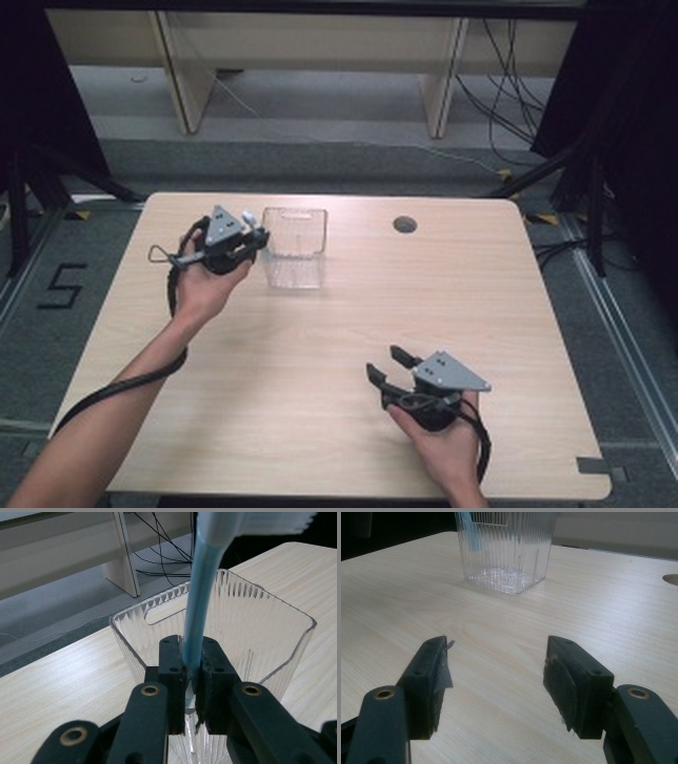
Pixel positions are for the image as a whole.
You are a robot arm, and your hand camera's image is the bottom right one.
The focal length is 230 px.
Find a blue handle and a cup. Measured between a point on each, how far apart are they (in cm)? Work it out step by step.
Blue handle: at (467, 528), depth ≈ 29.8 cm
Cup: at (506, 549), depth ≈ 27.8 cm
Offset in the image plane ≈ 6.1 cm
Depth offset = 29.8 − 27.8 = 2.0 cm
Straight-line distance = √(offset in the image plane² + depth offset²) = √(6.1² + 2.0²) = 6.4 cm
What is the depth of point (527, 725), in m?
0.154
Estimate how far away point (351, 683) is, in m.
0.194
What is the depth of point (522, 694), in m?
0.175
